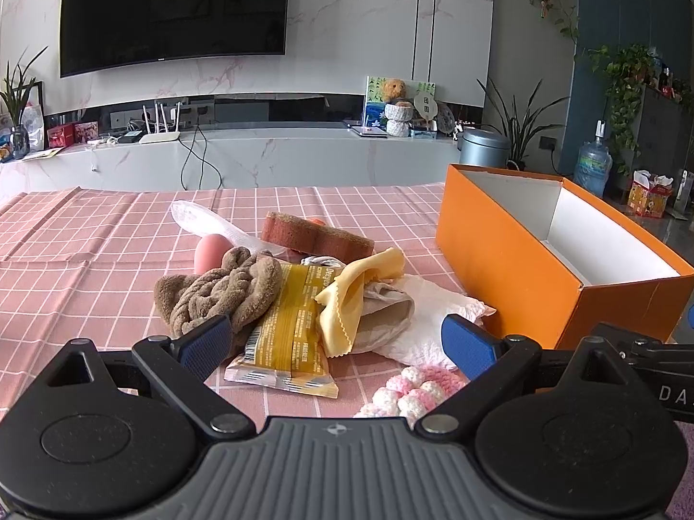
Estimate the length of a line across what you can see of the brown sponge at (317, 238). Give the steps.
True size ≈ 3.4 cm
Opposite edges: (313, 255), (322, 224)
Apparent size = √((322 − 313)² + (255 − 224)²) = 32 px
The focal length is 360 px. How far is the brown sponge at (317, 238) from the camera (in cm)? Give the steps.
Distance from the camera = focal length × true size / apparent size = 360 × 3.4 / 32 = 38.2 cm
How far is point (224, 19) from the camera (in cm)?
140.2
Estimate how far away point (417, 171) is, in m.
1.774
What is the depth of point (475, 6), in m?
1.641
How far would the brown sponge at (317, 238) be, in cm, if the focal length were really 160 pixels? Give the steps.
Distance from the camera = focal length × true size / apparent size = 160 × 3.4 / 32 = 17.0 cm
